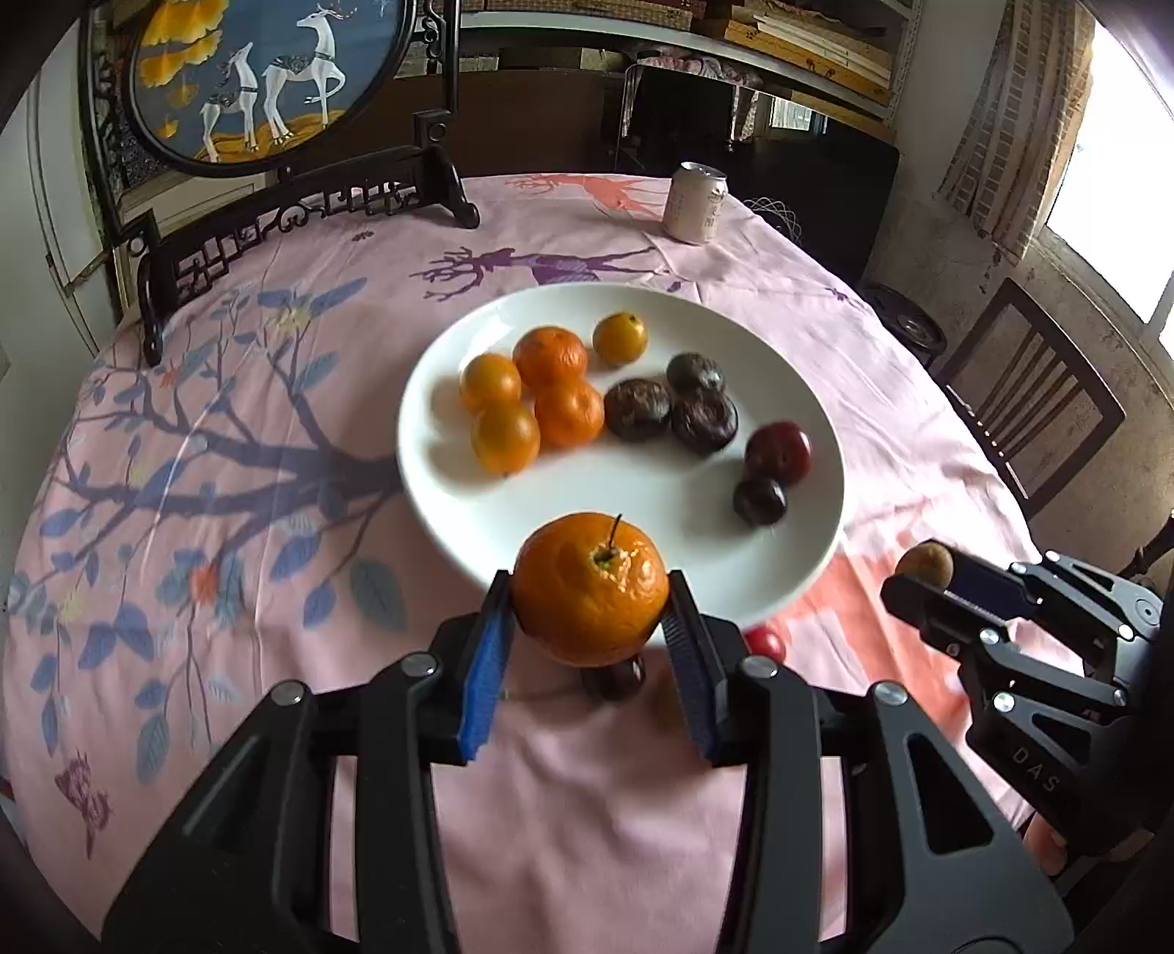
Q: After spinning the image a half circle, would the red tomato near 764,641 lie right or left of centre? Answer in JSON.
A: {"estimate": "left"}
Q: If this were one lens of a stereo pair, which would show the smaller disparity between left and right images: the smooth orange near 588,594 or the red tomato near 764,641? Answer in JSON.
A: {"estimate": "the red tomato"}
